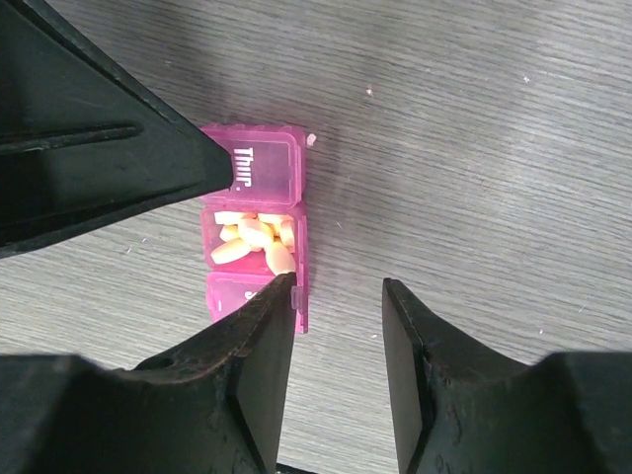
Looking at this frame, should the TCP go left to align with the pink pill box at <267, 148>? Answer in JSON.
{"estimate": true}
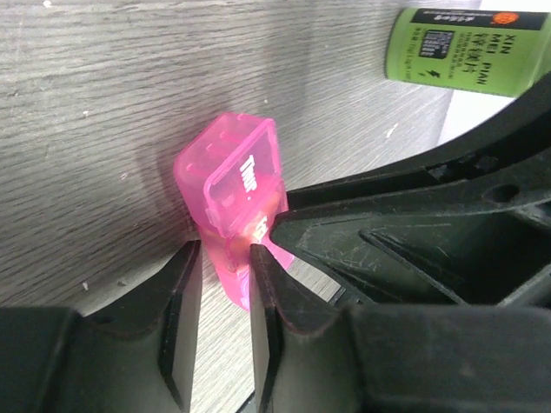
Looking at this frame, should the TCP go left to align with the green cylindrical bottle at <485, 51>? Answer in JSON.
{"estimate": false}
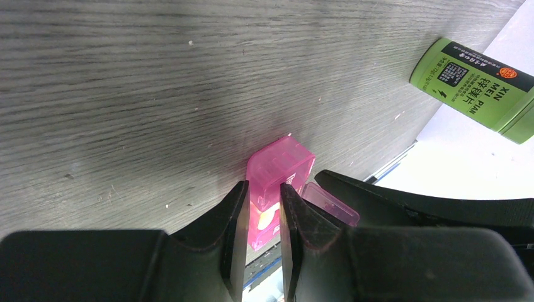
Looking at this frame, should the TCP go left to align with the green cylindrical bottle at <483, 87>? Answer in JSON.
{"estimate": false}
